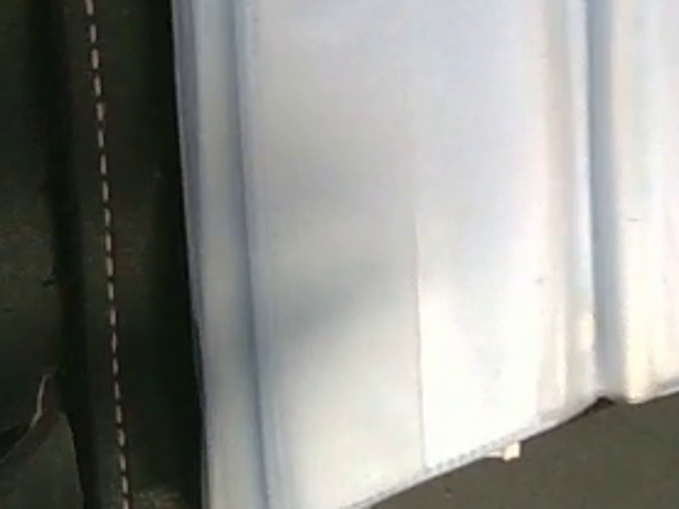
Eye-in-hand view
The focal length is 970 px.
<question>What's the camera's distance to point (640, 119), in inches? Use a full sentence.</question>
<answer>From where the picture was taken, point (640, 119) is about 5.8in away.</answer>
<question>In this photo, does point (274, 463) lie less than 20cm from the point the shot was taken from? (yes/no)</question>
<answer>yes</answer>
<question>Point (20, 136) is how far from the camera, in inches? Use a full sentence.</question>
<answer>The range from the camera to point (20, 136) is 4.3in.</answer>
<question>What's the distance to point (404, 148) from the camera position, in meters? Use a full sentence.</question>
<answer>In camera coordinates, point (404, 148) has a depth of 0.124m.</answer>
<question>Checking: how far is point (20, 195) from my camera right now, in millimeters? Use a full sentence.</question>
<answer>The distance from the camera to point (20, 195) is 110mm.</answer>
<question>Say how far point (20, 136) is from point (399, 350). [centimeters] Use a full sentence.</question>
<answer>The distance of point (20, 136) from point (399, 350) is about 5.4cm.</answer>
